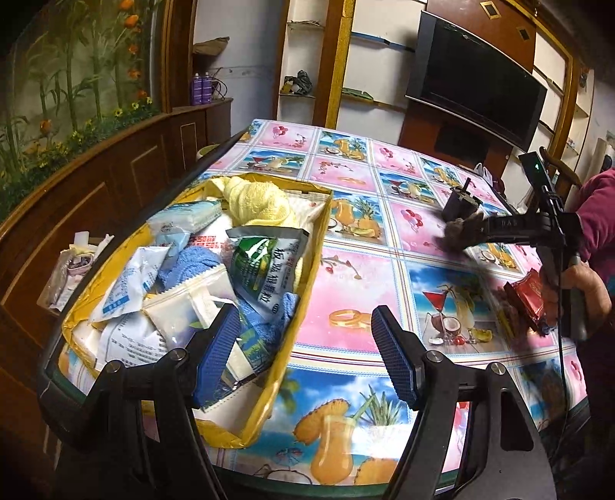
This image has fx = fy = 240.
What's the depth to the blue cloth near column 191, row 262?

It's roughly 16.7 cm from the lens.

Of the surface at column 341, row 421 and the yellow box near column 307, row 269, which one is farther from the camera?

The more distant is the yellow box near column 307, row 269.

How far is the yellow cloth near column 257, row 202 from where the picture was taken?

About 22.9 cm.

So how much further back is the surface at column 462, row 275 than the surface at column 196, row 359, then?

Around 20.0 cm, I think.

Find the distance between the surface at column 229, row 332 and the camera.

I'd estimate 10.1 cm.

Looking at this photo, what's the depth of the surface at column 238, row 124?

157.4 cm from the camera.

